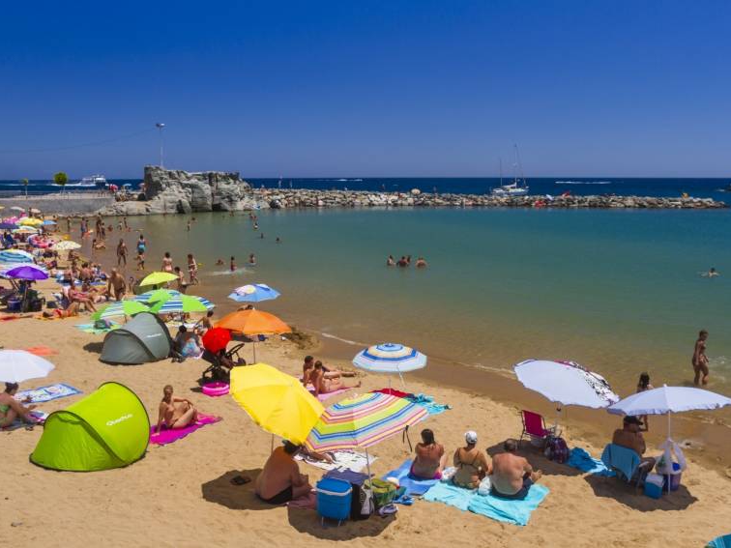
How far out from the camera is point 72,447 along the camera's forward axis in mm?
7488

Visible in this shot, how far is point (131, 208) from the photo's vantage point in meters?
56.2

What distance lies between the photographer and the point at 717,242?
40070 mm

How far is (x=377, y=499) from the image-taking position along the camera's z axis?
687 cm

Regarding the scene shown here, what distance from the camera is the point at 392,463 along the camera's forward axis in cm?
854

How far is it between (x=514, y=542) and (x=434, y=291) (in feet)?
55.0

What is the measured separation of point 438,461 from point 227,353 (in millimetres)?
6082

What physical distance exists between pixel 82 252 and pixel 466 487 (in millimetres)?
31796

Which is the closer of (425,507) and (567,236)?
(425,507)

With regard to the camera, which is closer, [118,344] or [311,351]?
[118,344]

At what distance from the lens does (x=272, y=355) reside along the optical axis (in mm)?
14323

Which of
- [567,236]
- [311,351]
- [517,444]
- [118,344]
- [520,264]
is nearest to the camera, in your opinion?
[517,444]

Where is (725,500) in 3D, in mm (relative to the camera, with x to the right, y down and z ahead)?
(4870, 3059, 7711)

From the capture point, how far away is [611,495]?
7.69 meters

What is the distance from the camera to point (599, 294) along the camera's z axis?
879 inches

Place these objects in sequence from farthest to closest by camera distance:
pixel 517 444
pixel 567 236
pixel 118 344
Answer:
pixel 567 236 → pixel 118 344 → pixel 517 444

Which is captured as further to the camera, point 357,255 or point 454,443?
point 357,255

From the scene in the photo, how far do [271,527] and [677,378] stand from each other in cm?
1047

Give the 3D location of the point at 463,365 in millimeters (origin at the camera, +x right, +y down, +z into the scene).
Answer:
(2390, 2236, 14009)

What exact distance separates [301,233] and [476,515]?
38.8m

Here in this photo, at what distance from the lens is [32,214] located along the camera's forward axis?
44997mm

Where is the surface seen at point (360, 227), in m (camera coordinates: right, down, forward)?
(-0.46, -4.06, 50.52)

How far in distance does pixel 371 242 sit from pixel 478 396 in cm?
2901
